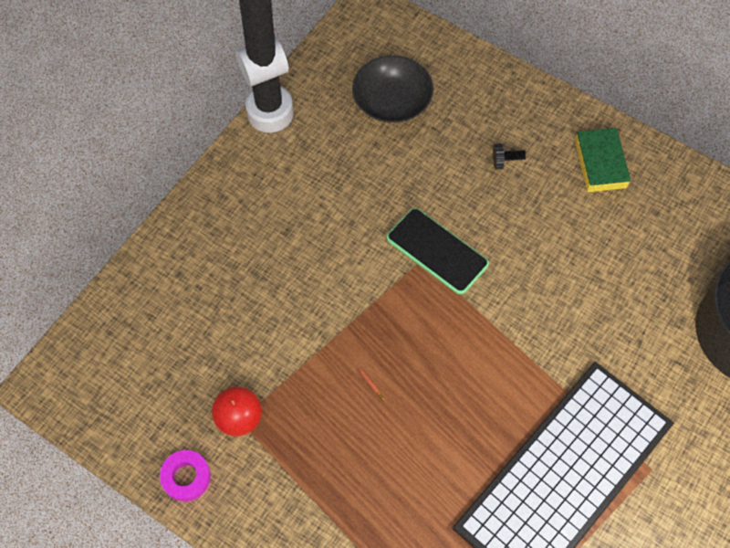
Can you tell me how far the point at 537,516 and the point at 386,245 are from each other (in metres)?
0.438

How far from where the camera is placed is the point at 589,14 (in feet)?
7.834

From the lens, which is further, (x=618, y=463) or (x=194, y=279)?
(x=194, y=279)

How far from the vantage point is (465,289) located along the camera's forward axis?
1.388m

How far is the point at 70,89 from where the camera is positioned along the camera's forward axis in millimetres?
2304

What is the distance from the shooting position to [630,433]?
1.286 m

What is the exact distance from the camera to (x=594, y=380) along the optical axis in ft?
4.325

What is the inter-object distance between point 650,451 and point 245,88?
138.4 cm

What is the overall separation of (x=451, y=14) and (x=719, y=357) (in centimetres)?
133.2

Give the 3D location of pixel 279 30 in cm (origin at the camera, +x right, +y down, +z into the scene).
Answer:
(-20.6, -58.8, 237.4)

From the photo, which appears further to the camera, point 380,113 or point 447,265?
point 380,113

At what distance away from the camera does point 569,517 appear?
1.243m

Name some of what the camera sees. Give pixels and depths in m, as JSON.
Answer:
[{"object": "bolt", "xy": [505, 155], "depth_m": 1.465}]

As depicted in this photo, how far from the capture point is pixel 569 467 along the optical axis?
4.169 ft

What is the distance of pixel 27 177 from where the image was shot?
2201 mm

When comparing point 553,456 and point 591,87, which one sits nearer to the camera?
point 553,456

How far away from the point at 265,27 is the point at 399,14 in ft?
1.237

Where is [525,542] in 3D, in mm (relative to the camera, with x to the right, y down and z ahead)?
(201, 335, 1230)
